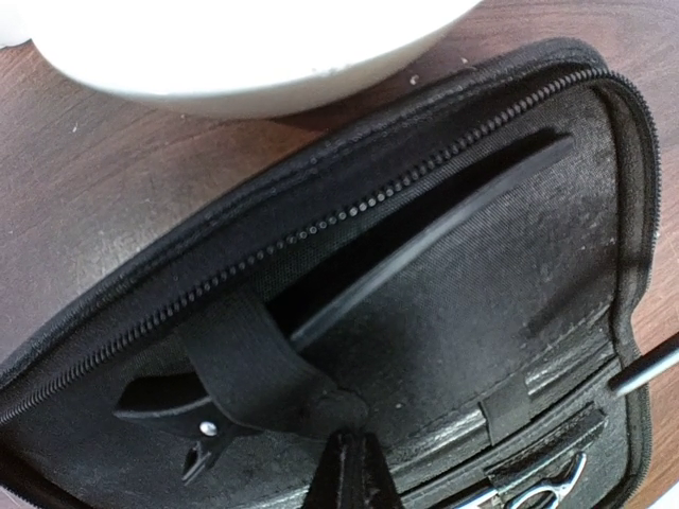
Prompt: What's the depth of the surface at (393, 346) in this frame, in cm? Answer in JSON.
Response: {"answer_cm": 9.1}

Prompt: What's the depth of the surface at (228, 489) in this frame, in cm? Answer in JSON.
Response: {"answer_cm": 10.9}

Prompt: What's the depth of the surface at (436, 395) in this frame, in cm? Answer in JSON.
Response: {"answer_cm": 10.4}

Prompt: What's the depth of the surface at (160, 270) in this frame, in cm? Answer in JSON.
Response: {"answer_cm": 6.6}

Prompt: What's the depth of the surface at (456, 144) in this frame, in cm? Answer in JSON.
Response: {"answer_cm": 6.6}

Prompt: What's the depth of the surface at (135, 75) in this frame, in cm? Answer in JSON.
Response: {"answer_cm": 4.4}

